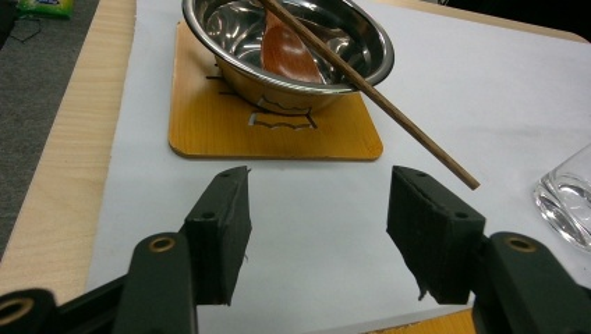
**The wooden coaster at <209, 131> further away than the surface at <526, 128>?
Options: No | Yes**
No

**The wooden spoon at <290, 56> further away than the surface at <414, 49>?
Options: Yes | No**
No

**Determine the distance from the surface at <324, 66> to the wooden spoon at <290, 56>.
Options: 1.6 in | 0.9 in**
1.6 in

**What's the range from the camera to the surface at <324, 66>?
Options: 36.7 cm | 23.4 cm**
23.4 cm

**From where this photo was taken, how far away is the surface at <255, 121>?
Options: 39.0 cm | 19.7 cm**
19.7 cm

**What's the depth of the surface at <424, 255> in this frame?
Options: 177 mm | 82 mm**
82 mm

